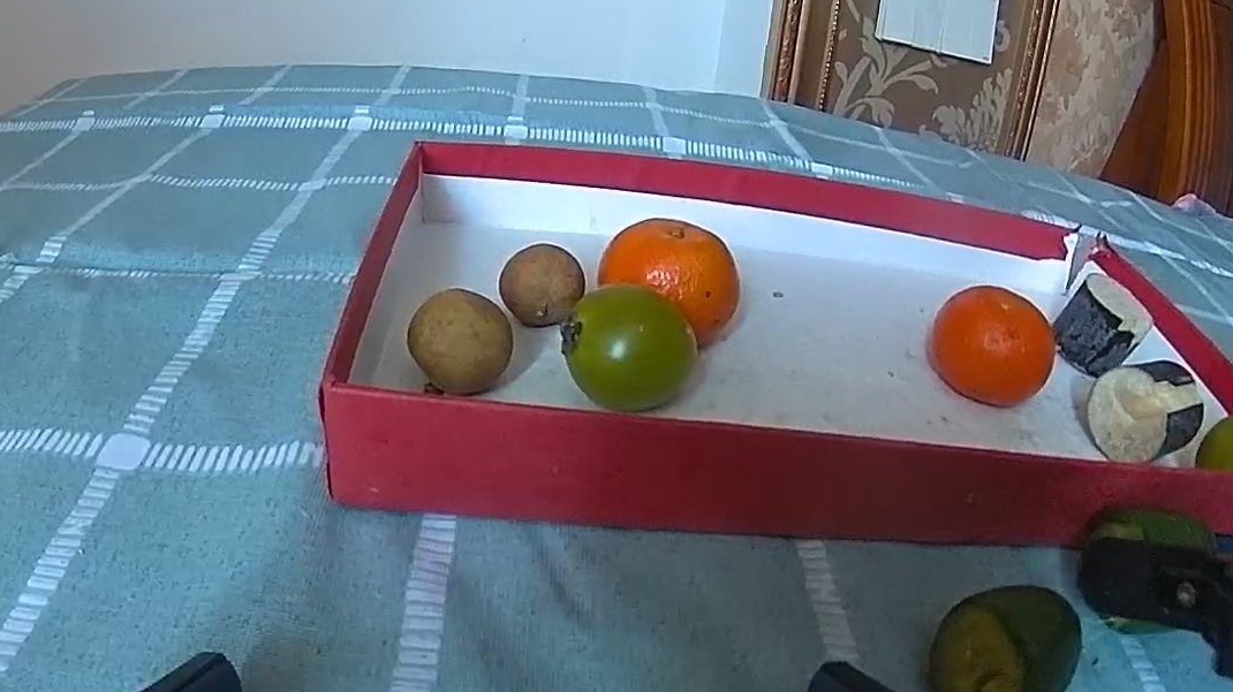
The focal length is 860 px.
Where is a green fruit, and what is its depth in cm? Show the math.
Position in the image: (628, 346)
Endpoints: (572, 315), (684, 384)
Size in pixels = √((684 - 572)² + (384 - 315)²) = 132 px
True size ≈ 3.6 cm
Depth = focal length · true size / size in pixels = 860 · 3.6 / 132 = 23.5 cm
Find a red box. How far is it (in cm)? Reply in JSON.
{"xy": [826, 409], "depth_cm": 25.3}
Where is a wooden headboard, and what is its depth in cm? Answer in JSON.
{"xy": [1204, 112], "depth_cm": 84.2}
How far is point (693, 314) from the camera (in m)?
0.252
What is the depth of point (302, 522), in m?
0.197
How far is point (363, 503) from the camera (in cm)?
20.1
